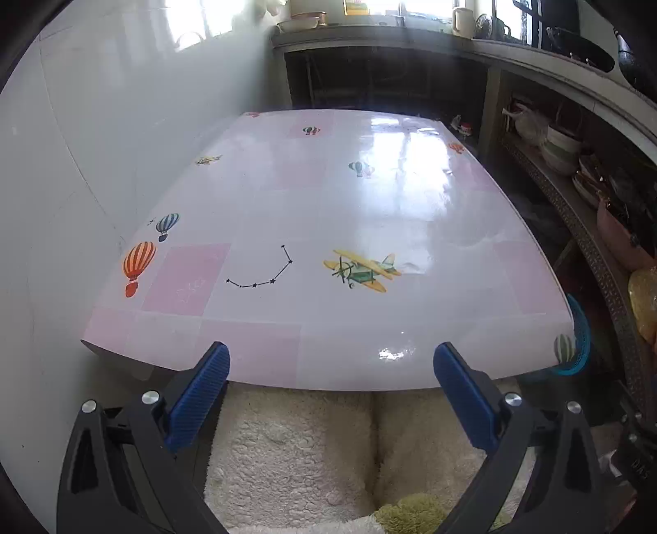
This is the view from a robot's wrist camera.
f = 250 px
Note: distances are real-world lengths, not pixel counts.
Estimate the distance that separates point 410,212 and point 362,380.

The 3D distance between point 410,212 and point 362,380 comes to 204 mm.

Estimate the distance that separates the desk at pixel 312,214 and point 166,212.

The 3D distance between the desk at pixel 312,214 and point 166,212 comes to 251 mm.

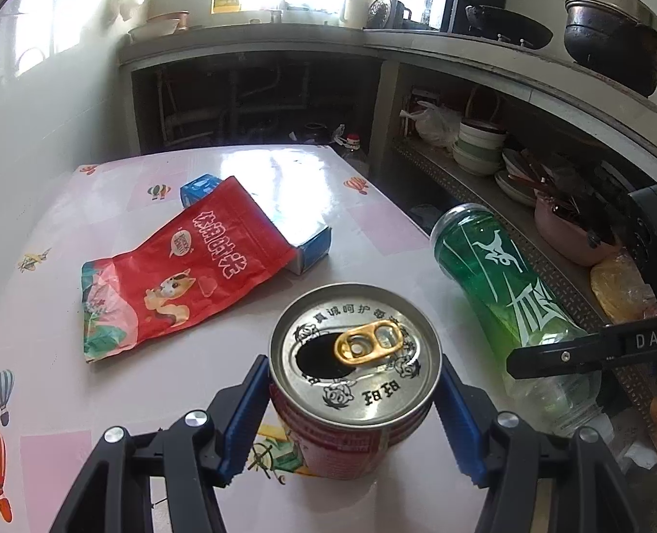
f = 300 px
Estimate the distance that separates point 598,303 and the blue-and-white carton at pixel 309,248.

The 3D distance between point 598,303 and the blue-and-white carton at pixel 309,248 comes to 622 mm.

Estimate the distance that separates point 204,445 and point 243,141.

The 3D distance between point 204,445 and point 243,141 comes to 1617 mm.

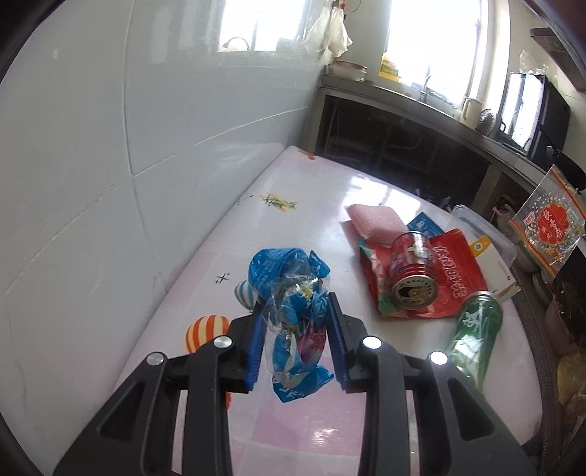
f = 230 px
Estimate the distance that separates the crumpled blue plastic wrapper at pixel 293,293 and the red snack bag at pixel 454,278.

The 3D distance between the crumpled blue plastic wrapper at pixel 293,293 and the red snack bag at pixel 454,278 comes to 303 mm.

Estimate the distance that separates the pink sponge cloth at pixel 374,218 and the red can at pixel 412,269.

The 3D distance between the pink sponge cloth at pixel 374,218 and the red can at pixel 412,269 comes to 139 mm.

